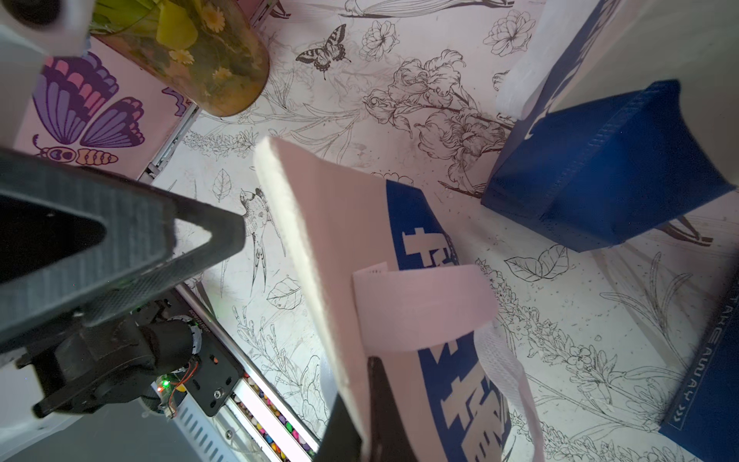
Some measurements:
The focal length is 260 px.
Query: If the gripper moves 20cm in the direction it points, is it still short of the bag at 617,154, or not?
Result: nope
Query: do i go right to grab the bag at 617,154?
Result: yep
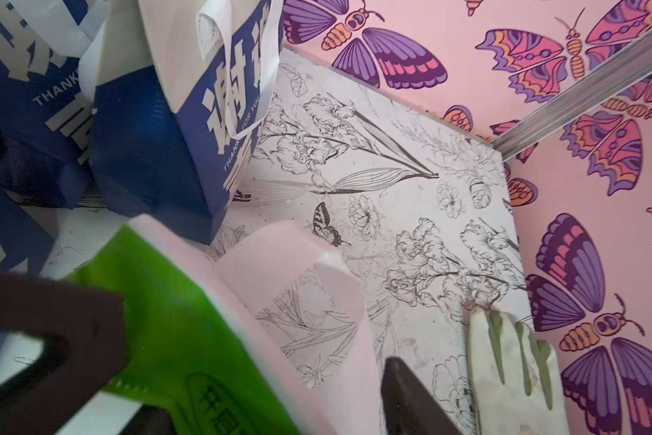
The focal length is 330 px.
Query: If the gripper moves 32cm in the direction it points, is it still short of the bag at 181,61, or not?
Result: nope
Query: do i go right to grab the bag at 181,61?
Result: nope
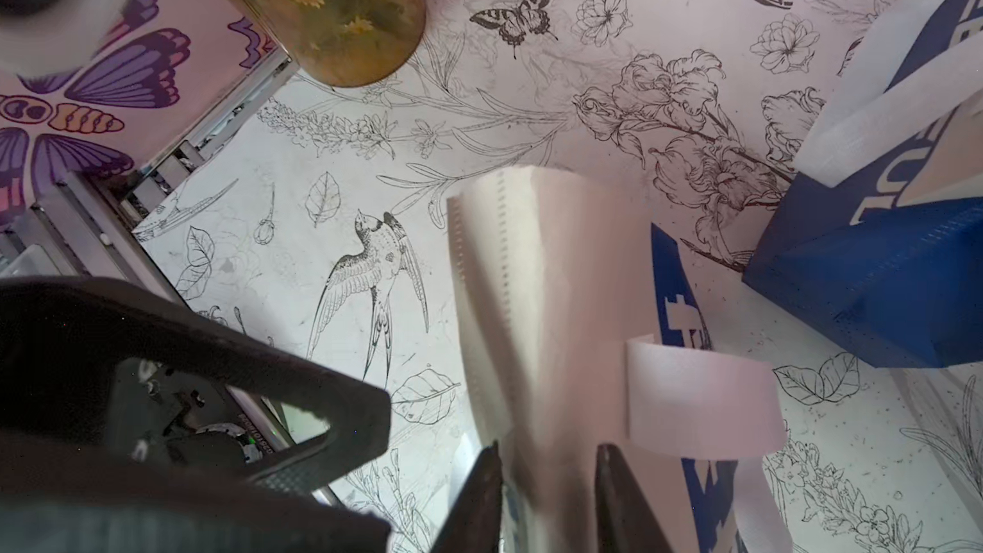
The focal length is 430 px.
Query: If the gripper moves 25cm in the direction it points, is it still short of the bag at 966,236, or not?
Result: nope
Query: do i go right to grab the bag at 966,236?
Result: yep
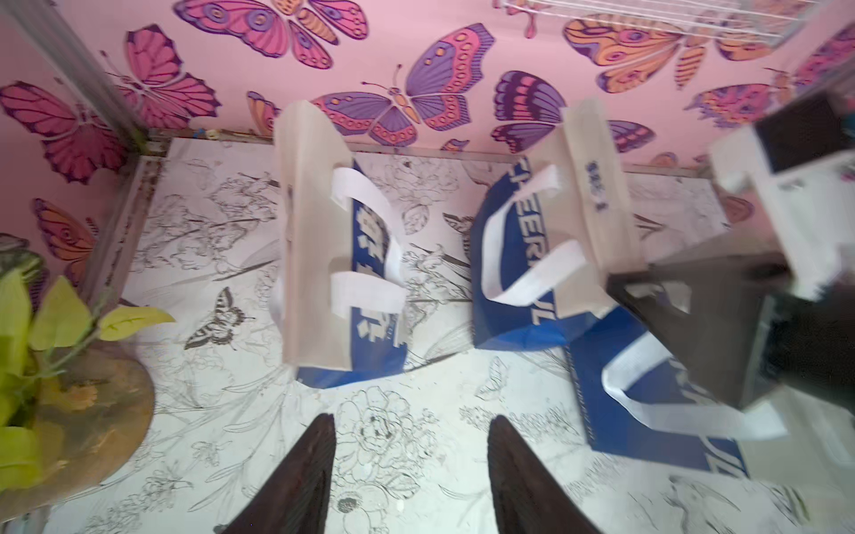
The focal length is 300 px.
Query: If the gripper moves 40cm in the direction it points, is it still short of the white handle at 559,264, or not?
Result: nope
Query: do i go right to grab the white handle at 559,264?
Result: yep
